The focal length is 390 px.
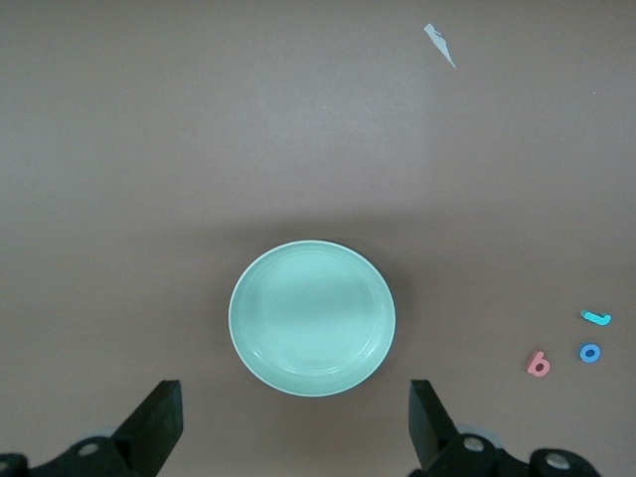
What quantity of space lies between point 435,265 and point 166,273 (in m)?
0.331

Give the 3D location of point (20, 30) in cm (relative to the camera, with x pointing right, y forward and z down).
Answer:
(-33.0, 42.1, -23.3)

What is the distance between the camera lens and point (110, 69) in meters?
0.428

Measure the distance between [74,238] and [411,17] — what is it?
1.541 ft

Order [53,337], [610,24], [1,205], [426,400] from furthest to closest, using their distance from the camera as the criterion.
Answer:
[53,337], [1,205], [610,24], [426,400]

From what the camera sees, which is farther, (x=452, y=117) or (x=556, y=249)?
(x=556, y=249)

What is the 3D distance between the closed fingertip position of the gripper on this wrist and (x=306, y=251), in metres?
0.299

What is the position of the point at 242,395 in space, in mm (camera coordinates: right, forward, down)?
(-103, 506, 201)

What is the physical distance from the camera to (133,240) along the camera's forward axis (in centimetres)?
46.7

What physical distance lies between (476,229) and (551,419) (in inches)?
11.13

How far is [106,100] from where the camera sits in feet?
1.427

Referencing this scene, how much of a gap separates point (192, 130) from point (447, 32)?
30.4 centimetres

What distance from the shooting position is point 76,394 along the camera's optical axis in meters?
0.509

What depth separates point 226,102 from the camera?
0.434 metres

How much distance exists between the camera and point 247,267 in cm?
47.2

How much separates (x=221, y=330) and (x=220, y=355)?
0.034 m

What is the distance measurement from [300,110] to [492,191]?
241 mm

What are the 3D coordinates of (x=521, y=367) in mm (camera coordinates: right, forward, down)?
(258, 493, 160)

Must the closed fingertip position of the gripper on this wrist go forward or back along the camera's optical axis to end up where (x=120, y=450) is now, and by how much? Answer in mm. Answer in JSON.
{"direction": "back", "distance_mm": 55}

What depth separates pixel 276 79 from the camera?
429 mm

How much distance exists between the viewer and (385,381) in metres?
0.499

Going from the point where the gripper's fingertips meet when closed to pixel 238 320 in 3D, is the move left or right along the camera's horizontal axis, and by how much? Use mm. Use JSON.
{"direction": "left", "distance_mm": 90}

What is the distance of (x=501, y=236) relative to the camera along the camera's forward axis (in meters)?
0.460

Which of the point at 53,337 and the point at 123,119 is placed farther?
the point at 53,337

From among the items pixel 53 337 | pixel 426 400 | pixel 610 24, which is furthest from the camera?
pixel 53 337

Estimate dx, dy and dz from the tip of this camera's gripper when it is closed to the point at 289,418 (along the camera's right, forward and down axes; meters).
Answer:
(-0.032, 0.347, 0.173)
